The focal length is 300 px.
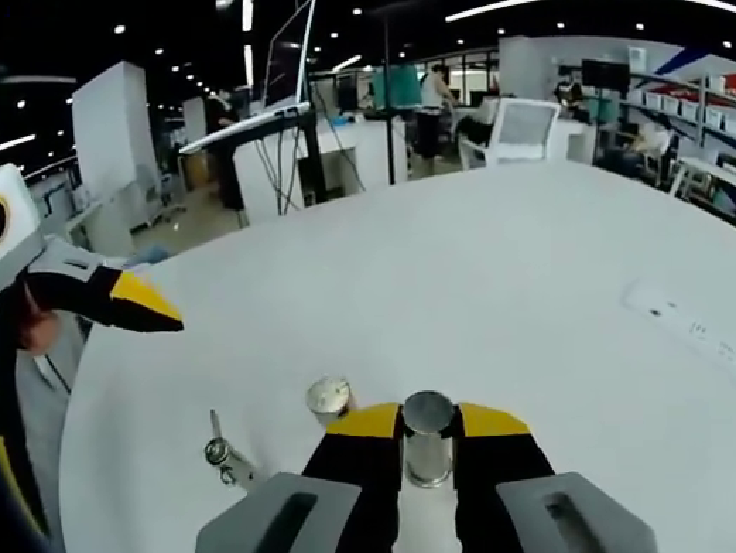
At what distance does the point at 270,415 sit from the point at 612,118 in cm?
448.1

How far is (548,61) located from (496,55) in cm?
107.6

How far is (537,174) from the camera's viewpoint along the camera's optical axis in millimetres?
574

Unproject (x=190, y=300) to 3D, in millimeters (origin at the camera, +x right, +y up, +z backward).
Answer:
(-213, -29, -311)

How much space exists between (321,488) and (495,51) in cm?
633.0

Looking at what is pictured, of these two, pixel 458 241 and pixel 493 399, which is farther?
pixel 458 241

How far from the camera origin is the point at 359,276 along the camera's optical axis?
0.306m

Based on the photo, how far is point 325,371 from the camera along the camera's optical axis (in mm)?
209

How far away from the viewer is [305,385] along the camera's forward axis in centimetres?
19.9

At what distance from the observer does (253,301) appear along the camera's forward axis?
11.53 inches

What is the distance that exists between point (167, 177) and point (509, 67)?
5.948 meters

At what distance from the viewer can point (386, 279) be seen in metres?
0.296

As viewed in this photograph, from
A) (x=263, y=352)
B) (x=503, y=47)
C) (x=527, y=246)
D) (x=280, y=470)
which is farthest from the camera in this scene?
(x=503, y=47)

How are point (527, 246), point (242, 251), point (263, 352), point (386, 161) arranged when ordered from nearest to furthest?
point (263, 352) < point (527, 246) < point (242, 251) < point (386, 161)

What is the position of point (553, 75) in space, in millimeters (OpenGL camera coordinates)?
(3001, 3469, -3520)

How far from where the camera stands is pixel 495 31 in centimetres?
379.1

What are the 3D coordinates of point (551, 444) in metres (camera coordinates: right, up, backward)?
(0.102, -0.100, -0.129)

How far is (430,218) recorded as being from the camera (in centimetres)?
40.9

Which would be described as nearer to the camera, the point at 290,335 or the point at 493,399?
the point at 493,399

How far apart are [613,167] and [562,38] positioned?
8.619 feet

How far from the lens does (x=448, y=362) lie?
7.83 inches

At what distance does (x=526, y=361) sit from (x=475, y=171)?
1.747 ft

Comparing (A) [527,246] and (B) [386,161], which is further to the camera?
(B) [386,161]
